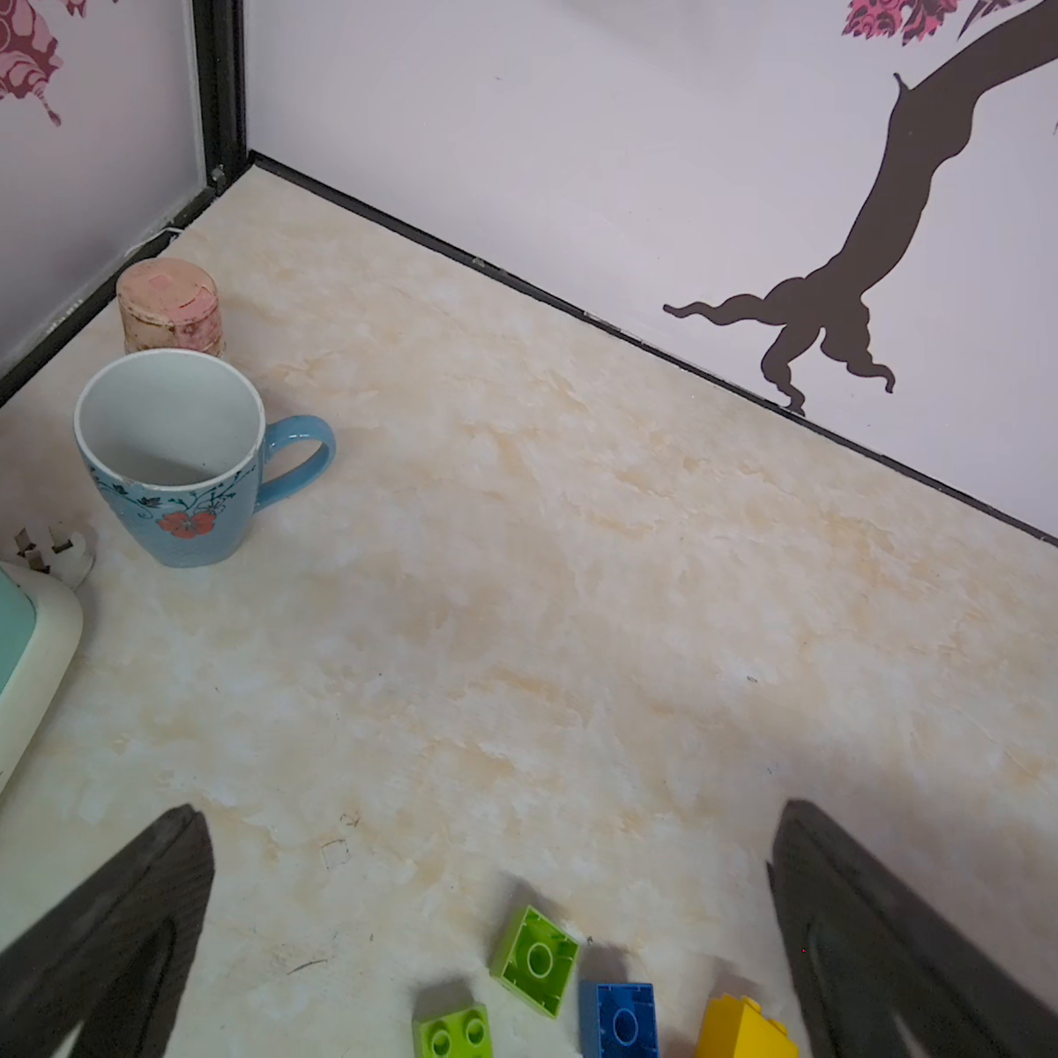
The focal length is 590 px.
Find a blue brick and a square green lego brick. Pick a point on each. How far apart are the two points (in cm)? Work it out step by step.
Blue brick: pixel (620, 1016), depth ≈ 28.7 cm
Square green lego brick: pixel (538, 953), depth ≈ 29.2 cm
Gap across the image ≈ 4.7 cm
Depth gap = 29.2 − 28.7 = 0.5 cm
Straight-line distance = √(gap across the image² + depth gap²) = √(4.7² + 0.5²) = 4.7 cm
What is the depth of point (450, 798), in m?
0.331
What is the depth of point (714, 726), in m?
0.403
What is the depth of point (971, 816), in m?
0.426
